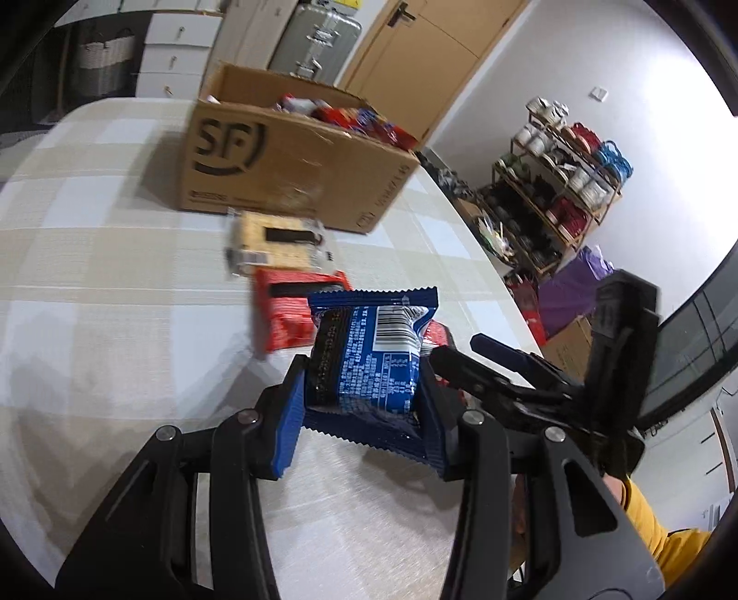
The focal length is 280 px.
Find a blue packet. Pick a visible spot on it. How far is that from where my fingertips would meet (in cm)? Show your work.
Where the fingertips would meet: at (361, 364), depth ≈ 13.1 cm
Blue packet: at (365, 357), depth ≈ 11.3 cm
Ahead = object depth − fingertip depth = 11.3 − 13.1 = -1.8 cm
Right of the fingertips ≈ 0.2 cm
Down from the fingertips ≈ -0.8 cm
Total distance = √(ahead² + right² + down²) = √((-1.8)² + 0.2² + (-0.8)²) = 2.0 cm
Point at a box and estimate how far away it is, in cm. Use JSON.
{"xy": [249, 155], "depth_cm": 18.7}
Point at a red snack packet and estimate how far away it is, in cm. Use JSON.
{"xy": [282, 292], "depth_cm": 19.8}
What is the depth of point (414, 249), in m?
0.359
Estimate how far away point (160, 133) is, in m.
0.268
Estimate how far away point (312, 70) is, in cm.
105.2
